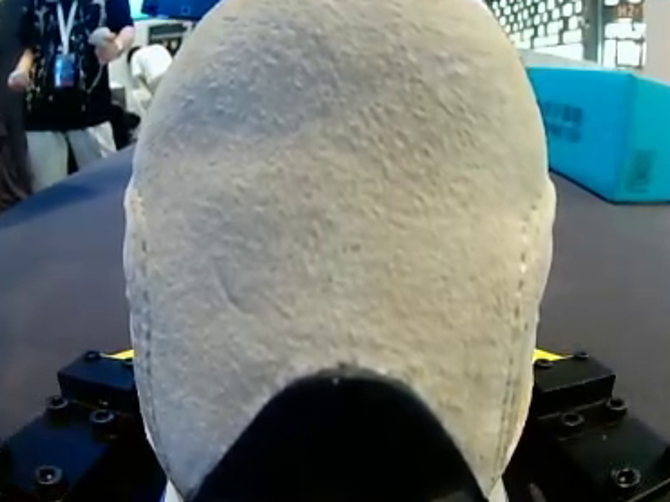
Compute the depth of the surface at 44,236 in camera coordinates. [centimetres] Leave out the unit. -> 24.0
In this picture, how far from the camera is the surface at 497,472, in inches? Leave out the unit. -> 2.2
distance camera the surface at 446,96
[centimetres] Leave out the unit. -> 4.5
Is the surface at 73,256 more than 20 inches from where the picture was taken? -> no
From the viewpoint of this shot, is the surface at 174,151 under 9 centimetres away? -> yes
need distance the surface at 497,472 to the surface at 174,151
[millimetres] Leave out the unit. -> 75
